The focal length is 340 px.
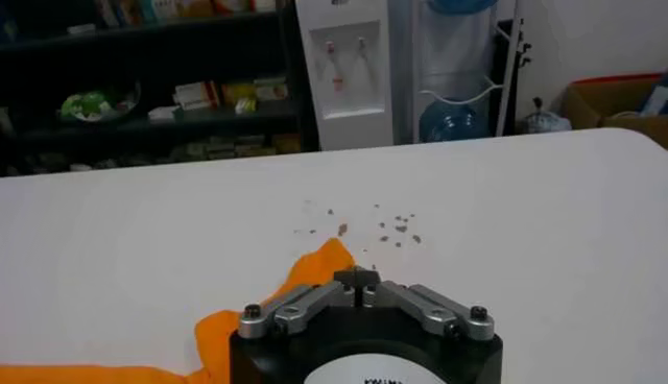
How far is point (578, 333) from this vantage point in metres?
0.219

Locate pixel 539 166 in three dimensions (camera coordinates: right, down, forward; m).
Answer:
(0.214, -0.029, 0.361)

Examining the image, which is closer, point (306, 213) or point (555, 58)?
point (306, 213)

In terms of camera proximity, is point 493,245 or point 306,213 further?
point 306,213

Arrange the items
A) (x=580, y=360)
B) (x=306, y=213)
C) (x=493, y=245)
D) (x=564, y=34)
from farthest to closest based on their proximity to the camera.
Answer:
(x=564, y=34)
(x=306, y=213)
(x=493, y=245)
(x=580, y=360)

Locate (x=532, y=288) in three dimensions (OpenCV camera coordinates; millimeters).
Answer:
(143, 70, 249)

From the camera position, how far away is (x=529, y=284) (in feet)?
0.826

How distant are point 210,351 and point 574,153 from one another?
1.310ft

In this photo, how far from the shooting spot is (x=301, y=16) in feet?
3.693

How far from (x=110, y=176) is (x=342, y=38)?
93.2 centimetres

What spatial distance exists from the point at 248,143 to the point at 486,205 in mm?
1445

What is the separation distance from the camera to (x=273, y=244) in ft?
1.059

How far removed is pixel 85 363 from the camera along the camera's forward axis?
0.251 meters

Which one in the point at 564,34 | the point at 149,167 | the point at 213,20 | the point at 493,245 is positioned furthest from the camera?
the point at 564,34

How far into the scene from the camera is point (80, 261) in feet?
1.121

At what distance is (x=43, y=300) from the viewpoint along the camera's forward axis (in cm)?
30.7

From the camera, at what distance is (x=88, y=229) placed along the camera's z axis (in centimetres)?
38.3

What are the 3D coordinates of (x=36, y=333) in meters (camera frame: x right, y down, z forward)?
(-0.247, 0.115, 0.278)

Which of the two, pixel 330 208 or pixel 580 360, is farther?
pixel 330 208

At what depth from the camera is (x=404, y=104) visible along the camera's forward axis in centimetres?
166.7

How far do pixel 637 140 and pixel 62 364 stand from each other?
1.894 feet

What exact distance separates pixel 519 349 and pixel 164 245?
0.320m

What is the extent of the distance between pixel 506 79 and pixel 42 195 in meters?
1.362
